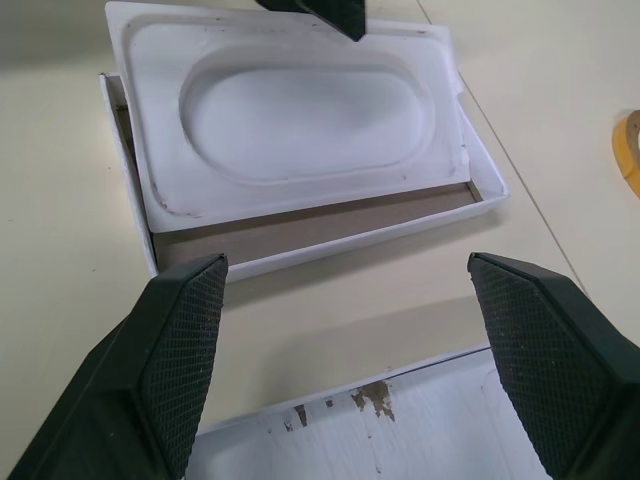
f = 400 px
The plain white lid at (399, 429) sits 15.1 cm from the camera.
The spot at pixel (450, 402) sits 16.2 cm from the camera.
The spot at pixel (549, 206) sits 24.7 cm from the camera.
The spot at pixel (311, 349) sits 15.8 cm from the camera.
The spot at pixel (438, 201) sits 21.1 cm from the camera.
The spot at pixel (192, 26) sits 15.0 cm from the camera.
